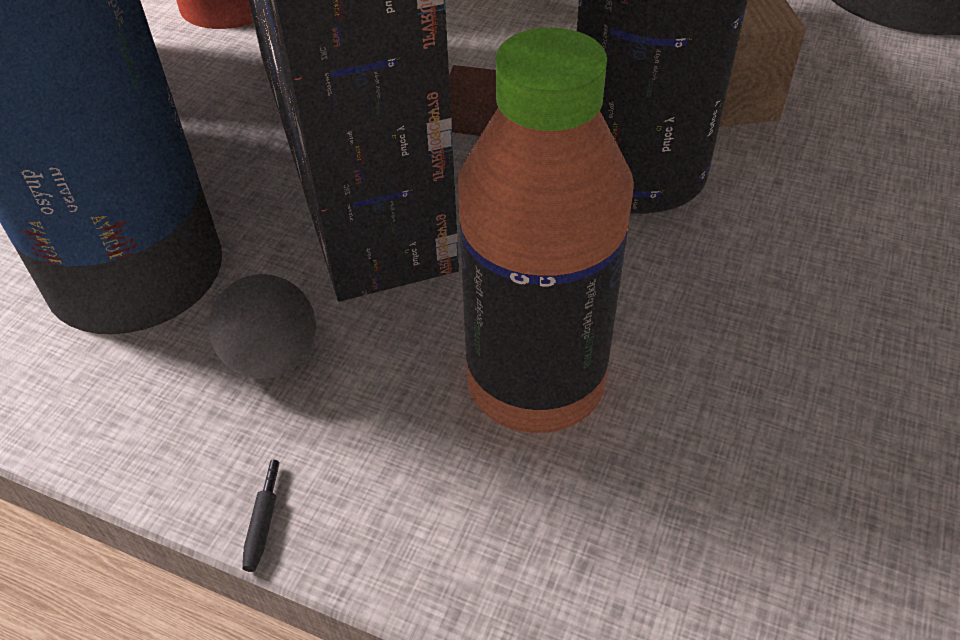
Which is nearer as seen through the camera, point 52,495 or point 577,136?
point 577,136

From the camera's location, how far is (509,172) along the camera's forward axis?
253 mm

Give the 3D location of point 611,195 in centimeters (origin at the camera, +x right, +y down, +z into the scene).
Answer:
(3.8, -3.6, 26.0)

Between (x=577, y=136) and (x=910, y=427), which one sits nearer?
(x=577, y=136)

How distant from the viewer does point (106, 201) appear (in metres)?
0.32

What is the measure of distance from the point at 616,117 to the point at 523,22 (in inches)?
6.85

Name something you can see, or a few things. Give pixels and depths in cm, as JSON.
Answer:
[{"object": "ball", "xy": [262, 326], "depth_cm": 32.2}]

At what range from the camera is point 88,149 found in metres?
0.30

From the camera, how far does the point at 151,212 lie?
33.5 cm

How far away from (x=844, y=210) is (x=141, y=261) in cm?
30.4

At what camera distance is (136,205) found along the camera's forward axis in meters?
0.33

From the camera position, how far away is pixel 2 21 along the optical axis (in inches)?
10.35

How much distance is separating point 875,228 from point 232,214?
291mm

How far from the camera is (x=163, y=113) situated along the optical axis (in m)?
0.33

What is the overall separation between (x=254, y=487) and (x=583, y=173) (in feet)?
0.54

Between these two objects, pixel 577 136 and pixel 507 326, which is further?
pixel 507 326

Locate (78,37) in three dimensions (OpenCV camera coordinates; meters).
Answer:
(-0.125, -0.088, 0.279)

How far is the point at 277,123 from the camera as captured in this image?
1.503 ft
